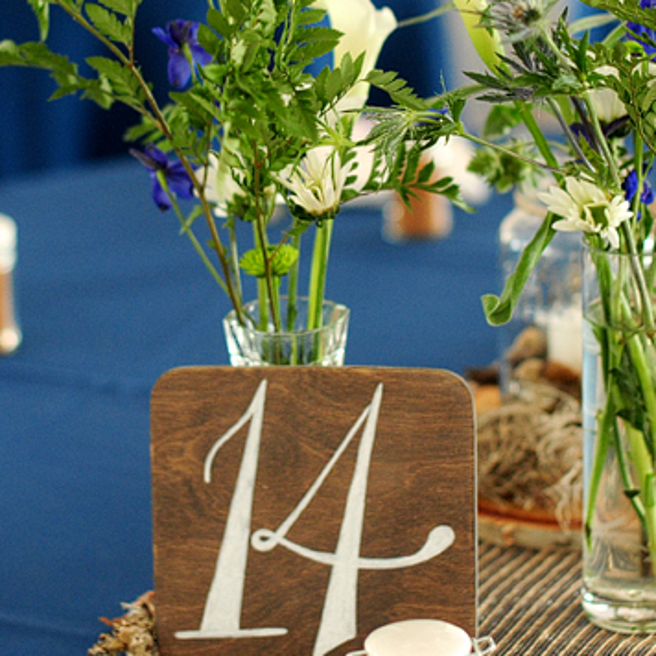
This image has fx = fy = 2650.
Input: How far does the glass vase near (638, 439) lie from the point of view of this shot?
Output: 1.26 m
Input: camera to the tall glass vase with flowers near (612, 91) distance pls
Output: 1.24 m
